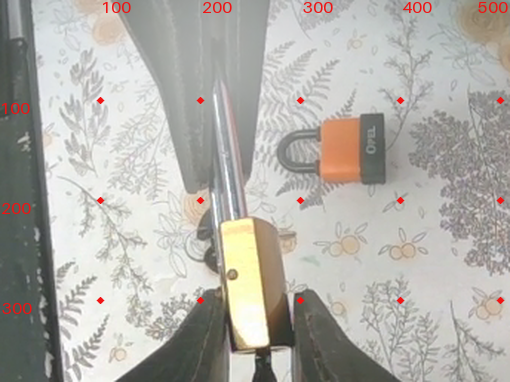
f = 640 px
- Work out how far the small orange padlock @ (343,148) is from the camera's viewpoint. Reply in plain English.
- Approximately 0.419 m.
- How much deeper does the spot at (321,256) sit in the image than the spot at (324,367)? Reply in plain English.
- I'd say 0.316 m.
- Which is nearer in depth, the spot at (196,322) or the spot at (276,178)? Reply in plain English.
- Closer: the spot at (196,322)
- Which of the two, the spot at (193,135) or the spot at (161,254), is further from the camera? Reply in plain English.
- The spot at (161,254) is more distant.
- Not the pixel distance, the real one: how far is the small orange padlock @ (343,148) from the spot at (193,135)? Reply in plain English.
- Around 0.283 m, point to point.
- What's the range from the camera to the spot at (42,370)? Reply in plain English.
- Close to 0.403 m.
